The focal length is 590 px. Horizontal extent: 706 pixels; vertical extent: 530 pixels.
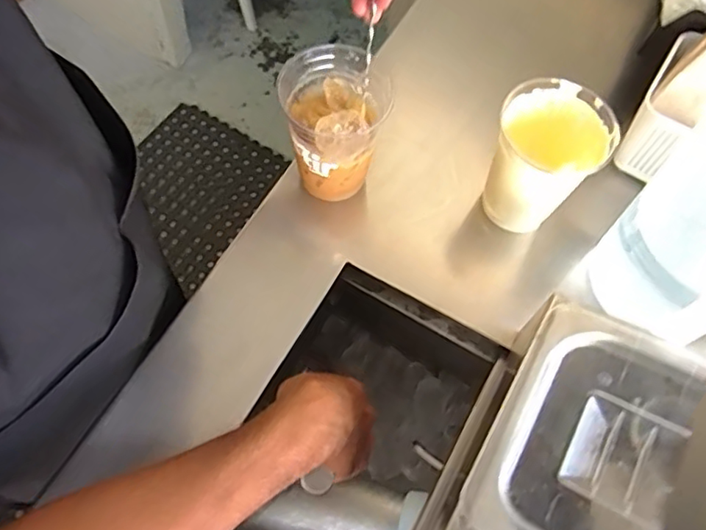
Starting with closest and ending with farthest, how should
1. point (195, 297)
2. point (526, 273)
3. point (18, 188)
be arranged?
point (18, 188), point (526, 273), point (195, 297)

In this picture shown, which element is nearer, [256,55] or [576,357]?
[576,357]

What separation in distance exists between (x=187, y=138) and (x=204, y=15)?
1.316 feet

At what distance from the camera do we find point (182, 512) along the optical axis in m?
0.34

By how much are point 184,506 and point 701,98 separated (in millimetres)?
559

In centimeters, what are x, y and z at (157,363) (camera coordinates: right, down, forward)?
(-23.2, 11.6, 69.8)

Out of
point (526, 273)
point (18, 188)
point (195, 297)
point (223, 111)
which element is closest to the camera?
point (18, 188)

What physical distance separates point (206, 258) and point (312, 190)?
36.38 inches

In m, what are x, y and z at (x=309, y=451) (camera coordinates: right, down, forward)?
(-0.030, 0.127, 0.401)

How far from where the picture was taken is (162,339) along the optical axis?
708mm

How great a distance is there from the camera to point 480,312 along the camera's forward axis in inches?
23.64

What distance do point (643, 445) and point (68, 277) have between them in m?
0.39

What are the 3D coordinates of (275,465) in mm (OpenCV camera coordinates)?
(-51, 131, 384)

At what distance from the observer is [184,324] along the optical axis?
0.72m

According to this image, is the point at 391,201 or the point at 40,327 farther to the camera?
the point at 391,201

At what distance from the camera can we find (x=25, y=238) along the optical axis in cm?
32.4

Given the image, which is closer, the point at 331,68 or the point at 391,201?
the point at 331,68

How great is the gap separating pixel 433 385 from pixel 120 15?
1347mm

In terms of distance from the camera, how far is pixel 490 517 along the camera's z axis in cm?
36.0

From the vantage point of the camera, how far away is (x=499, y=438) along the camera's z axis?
387 mm

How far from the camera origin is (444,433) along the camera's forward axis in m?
0.64

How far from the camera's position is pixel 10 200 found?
308mm

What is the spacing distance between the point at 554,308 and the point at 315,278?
0.36 m
